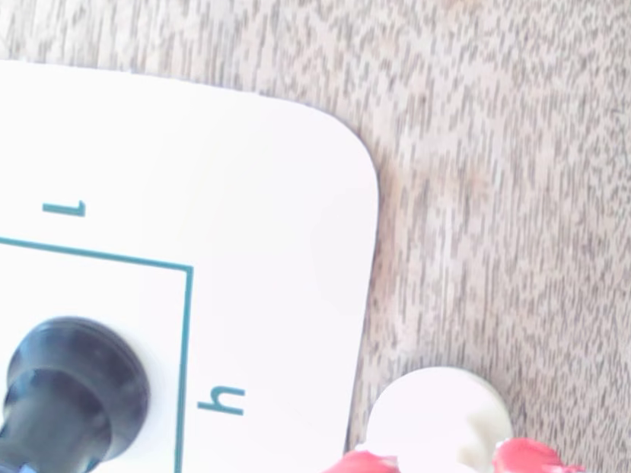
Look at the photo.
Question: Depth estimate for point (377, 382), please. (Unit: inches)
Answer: Around 4.9 inches.

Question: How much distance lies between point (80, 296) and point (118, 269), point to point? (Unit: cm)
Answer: Around 0.7 centimeters, point to point.

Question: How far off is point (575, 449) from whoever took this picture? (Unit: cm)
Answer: Its depth is about 12.5 centimeters.

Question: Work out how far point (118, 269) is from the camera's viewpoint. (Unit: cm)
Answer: 12.2 centimeters or so.

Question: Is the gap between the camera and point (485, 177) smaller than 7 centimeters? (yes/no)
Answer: no

